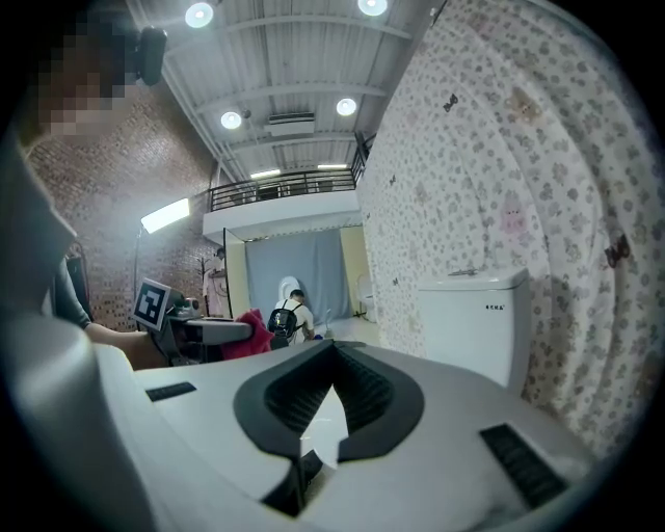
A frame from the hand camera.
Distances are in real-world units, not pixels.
The distance of point <428, 139> from point <227, 230> is about 266.4 centimeters.
Looking through the camera, point <428, 139> is about 57.7 centimeters away.
Between point <240, 149> and point <227, 230>, the one that lies farther from the camera is point <240, 149>.
Measured from the camera, the closer of point <204, 340> and point <269, 194> is point <204, 340>.
A straight line from point <445, 161> to point <269, 194> would be 437.9 centimeters long.
The camera's distance to point <445, 161> comes out to 53.2 centimeters.
Point <470, 218> appears at a camera distance of 48.8 centimeters.
Taking depth into account, point <204, 340> and point <470, 218> are 83.3 centimeters apart.
